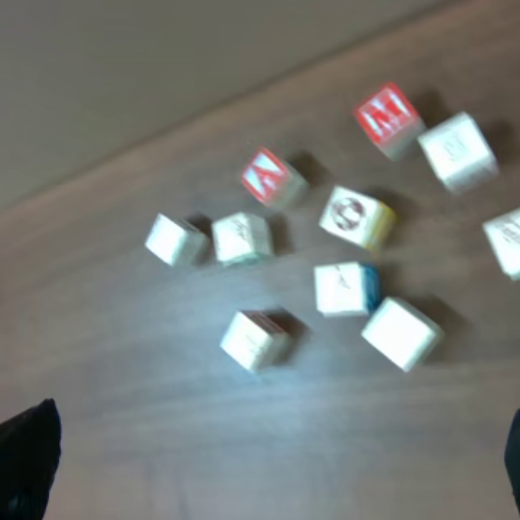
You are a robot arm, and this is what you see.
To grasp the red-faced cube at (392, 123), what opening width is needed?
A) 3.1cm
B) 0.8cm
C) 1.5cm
A
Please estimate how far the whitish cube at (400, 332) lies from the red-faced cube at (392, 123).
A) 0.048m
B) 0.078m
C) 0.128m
C
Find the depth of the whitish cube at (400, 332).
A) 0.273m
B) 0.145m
A
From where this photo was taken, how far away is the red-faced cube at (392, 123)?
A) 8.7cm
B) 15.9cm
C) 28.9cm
C
